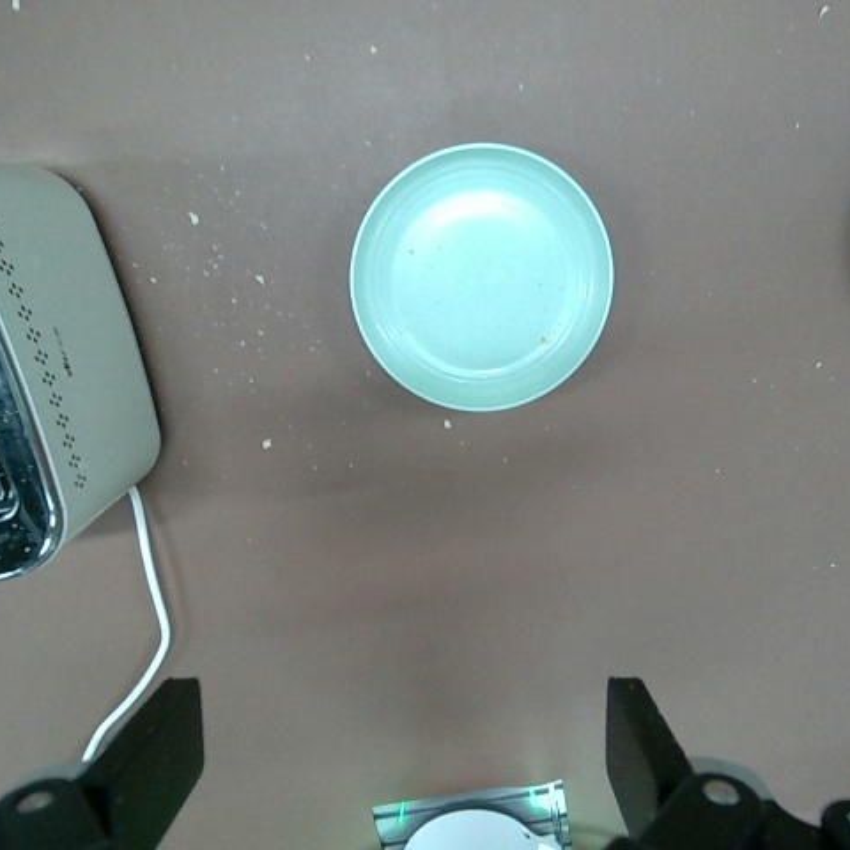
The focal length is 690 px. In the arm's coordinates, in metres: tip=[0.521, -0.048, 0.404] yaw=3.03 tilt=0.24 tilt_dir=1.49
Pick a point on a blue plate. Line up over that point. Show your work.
Blue plate: pixel (482, 264)
Going straight down, the gripper lands at: (431, 346)
Error right in the picture ~ 0.041 m
Error up in the picture ~ 0.063 m
Picture right, in the arm's axes = (cos(yaw), sin(yaw)) = (cos(3.03), sin(3.03)) = (-0.994, 0.111)
Picture up, in the arm's axes = (-sin(yaw), cos(yaw)) = (-0.111, -0.994)
Move = error right * picture right + error up * picture up = 0.041 * (-0.994, 0.111) + 0.063 * (-0.111, -0.994) = (-0.048, -0.058) m
Goal = tip + move = (0.521, -0.048) + (-0.048, -0.058) = (0.473, -0.106) m
Length of the move = sqrt((-0.048)**2 + (-0.058)**2) = 0.075 m
Already lined up (within 0.02 m)? 0.075 >= 0.02, so no
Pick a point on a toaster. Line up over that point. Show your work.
Toaster: pixel (16, 417)
Going straight down, the gripper lands at: (431, 346)
Error right in the picture ~ -0.230 m
Error up in the picture ~ 0.001 m
Picture right, in the arm's axes = (cos(yaw), sin(yaw)) = (cos(3.03), sin(3.03)) = (-0.994, 0.111)
Picture up, in the arm's axes = (-sin(yaw), cos(yaw)) = (-0.111, -0.994)
Move = error right * picture right + error up * picture up = -0.230 * (-0.994, 0.111) + 0.001 * (-0.111, -0.994) = (0.229, -0.027) m
Goal = tip + move = (0.521, -0.048) + (0.229, -0.027) = (0.750, -0.075) m
Length of the move = sqrt(0.229**2 + (-0.027)**2) = 0.231 m
Already lined up (within 0.02 m)? 0.231 >= 0.02, so no
